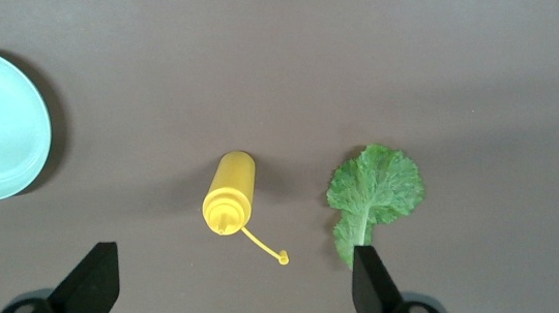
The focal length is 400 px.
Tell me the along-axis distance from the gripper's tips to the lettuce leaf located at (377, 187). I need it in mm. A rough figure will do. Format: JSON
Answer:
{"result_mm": 336}
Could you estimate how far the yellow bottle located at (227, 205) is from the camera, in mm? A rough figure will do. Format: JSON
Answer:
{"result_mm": 378}
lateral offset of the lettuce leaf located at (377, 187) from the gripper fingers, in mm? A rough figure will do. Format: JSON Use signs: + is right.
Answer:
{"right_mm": 156}
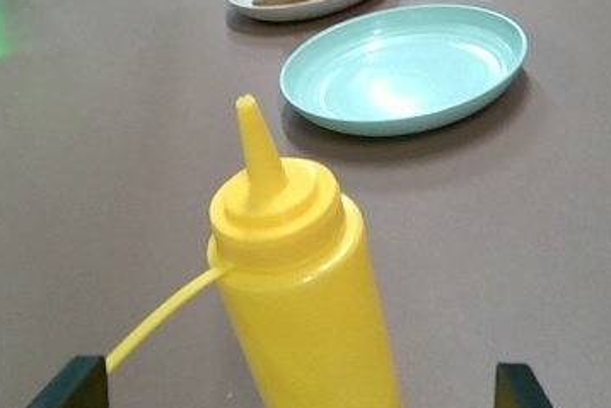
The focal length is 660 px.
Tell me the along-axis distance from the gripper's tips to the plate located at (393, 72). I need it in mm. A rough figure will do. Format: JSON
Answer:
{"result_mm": 397}
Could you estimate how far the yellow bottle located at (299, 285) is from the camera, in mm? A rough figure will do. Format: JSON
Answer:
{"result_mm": 177}
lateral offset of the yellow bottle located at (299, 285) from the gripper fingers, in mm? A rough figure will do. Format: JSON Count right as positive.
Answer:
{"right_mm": -3}
